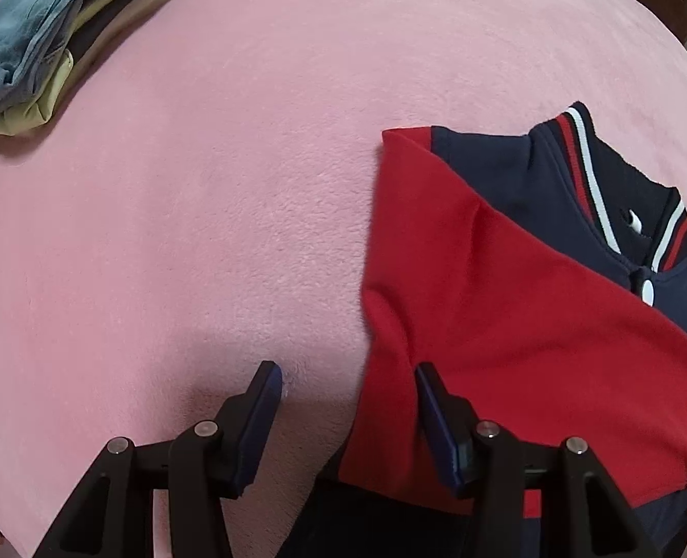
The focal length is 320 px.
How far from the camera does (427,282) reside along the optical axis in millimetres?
109

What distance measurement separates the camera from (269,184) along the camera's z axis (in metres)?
0.127

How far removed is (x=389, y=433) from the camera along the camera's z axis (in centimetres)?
9.3

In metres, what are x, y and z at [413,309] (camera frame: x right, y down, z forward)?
(0.024, 0.010, 0.107)

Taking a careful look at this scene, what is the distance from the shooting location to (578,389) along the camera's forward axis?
102 mm

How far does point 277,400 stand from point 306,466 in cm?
3.1

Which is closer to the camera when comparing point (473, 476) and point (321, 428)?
point (473, 476)

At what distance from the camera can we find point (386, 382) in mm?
99

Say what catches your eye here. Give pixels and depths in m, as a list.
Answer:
- pink blanket [201,188]: 0.127 m

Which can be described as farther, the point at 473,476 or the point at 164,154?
the point at 164,154

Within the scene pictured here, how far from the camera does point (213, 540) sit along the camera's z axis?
1.43 inches

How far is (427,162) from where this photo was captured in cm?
12.0

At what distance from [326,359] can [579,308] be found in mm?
113

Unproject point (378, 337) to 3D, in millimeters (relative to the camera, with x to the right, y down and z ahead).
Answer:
(12, 20, 105)

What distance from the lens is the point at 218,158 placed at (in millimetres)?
131

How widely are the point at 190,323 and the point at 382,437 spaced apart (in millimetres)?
84

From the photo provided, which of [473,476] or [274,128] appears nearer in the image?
[473,476]

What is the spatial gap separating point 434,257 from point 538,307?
0.049 meters
